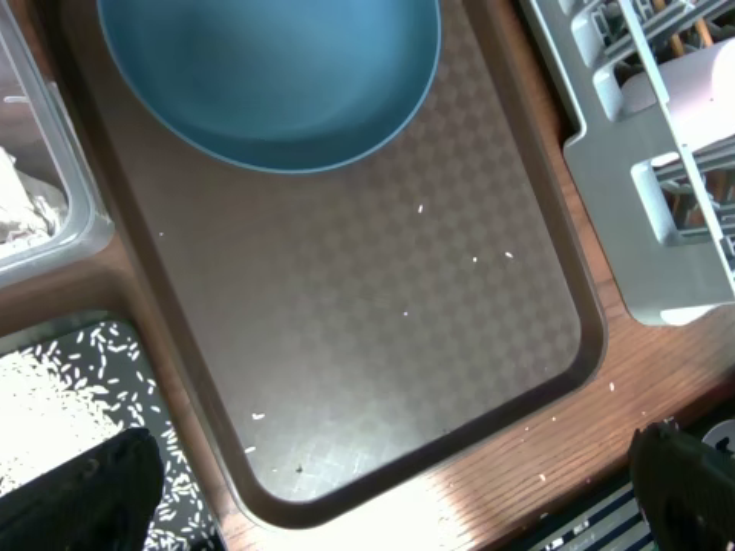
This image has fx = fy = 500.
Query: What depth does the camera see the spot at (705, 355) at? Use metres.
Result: 0.422
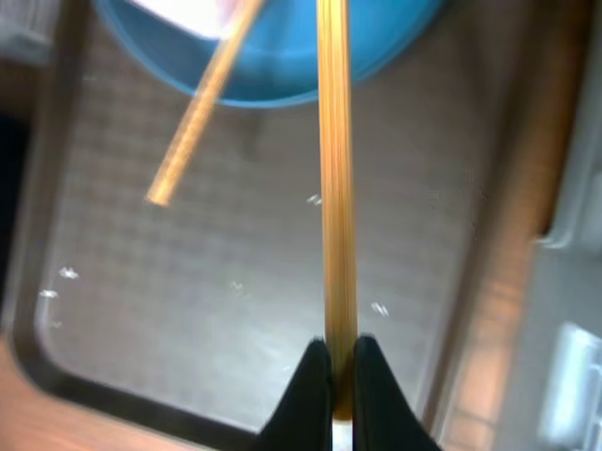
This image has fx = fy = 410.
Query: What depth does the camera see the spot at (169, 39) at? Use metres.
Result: 0.247
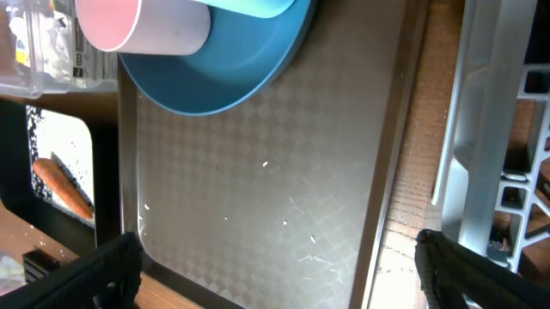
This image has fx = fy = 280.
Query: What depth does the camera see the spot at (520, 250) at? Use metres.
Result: 0.162
